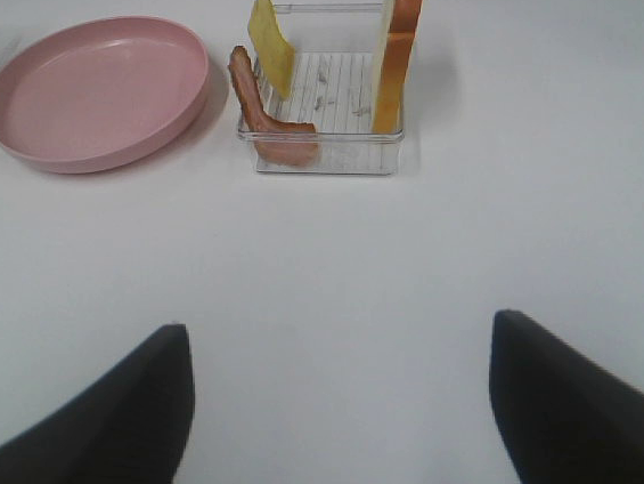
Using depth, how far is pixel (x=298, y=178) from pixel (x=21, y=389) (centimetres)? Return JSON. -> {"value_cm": 24.7}
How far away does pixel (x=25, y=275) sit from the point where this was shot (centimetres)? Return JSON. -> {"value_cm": 43.4}
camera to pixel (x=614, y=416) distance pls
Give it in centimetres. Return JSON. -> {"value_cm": 7.9}
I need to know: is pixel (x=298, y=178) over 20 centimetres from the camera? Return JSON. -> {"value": true}
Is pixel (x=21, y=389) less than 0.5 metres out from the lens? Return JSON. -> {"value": true}
